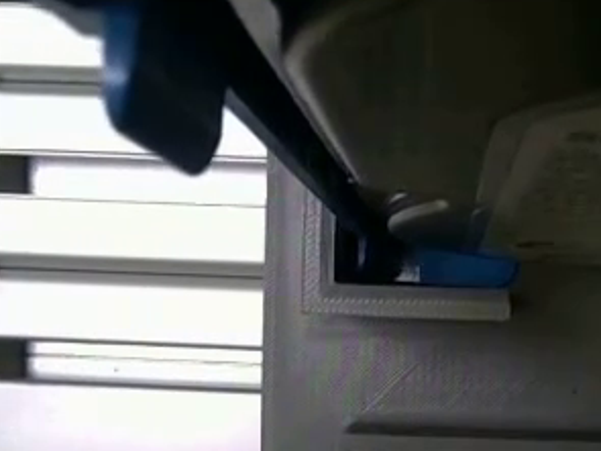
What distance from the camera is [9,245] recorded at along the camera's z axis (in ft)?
0.601

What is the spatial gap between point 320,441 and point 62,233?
0.072 meters

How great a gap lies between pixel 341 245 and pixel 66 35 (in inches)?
3.54

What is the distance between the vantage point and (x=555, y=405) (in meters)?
0.151

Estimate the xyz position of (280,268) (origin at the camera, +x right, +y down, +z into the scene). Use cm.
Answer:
(-0.4, 0.9, 16.4)

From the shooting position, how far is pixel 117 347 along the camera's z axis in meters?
0.178

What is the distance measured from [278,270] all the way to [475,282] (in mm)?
41

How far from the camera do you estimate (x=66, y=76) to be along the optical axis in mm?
183

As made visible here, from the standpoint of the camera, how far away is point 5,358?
0.600 feet

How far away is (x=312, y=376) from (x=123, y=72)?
0.129 m

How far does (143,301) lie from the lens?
0.177m

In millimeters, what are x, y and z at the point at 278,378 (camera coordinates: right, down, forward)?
(-4, 31, 161)

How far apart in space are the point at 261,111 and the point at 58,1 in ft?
0.076

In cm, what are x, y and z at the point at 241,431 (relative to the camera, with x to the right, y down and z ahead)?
(-1.2, 4.3, 16.9)

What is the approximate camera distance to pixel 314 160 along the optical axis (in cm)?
7.5

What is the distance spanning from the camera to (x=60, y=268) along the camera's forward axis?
181mm

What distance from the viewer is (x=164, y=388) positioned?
0.570ft
